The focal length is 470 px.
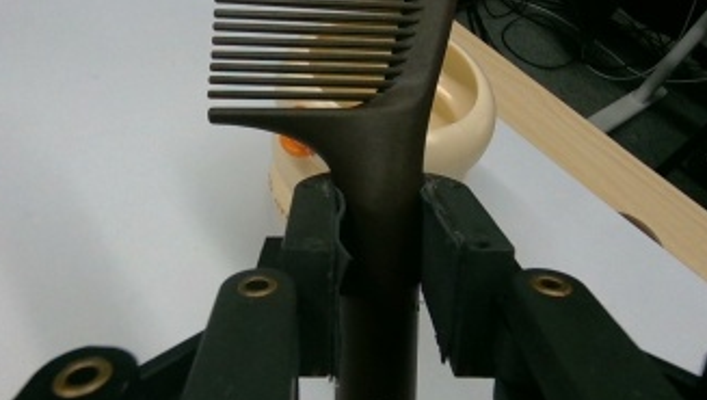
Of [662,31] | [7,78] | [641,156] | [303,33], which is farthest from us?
[662,31]

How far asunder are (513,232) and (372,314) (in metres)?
0.23

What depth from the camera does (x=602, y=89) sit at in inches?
58.77

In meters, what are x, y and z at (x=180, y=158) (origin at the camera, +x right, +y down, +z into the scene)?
(-0.104, -0.025, 0.279)

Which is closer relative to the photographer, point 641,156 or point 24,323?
point 24,323

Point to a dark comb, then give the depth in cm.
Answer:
(368, 122), 8.0 cm

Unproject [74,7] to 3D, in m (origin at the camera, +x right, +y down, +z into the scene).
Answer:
(-0.211, -0.146, 0.342)

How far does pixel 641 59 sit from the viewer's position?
1596 mm

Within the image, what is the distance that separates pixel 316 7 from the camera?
0.08 m

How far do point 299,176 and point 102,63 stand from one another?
0.20 m

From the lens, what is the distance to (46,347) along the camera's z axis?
0.677 ft

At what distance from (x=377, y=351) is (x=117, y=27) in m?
0.35

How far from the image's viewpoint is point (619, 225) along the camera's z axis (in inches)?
12.11

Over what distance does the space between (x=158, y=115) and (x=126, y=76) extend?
1.74 inches

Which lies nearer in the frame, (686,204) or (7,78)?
(7,78)

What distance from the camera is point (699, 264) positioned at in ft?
1.09

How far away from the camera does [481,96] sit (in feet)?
0.68

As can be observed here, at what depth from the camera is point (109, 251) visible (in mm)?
238
